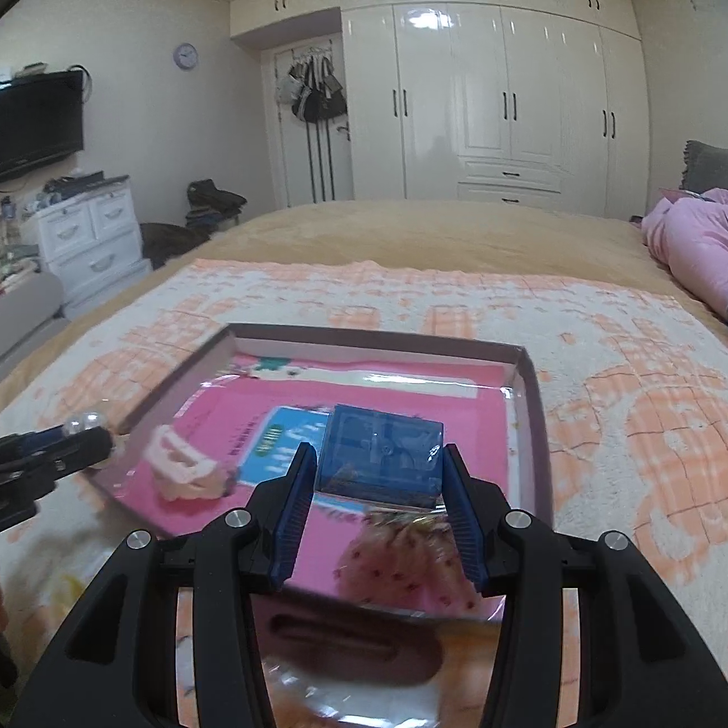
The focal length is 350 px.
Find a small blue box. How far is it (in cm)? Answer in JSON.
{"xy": [385, 458], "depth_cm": 11.0}
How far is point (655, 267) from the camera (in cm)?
65.9
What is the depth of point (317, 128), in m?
2.566
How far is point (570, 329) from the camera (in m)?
0.366
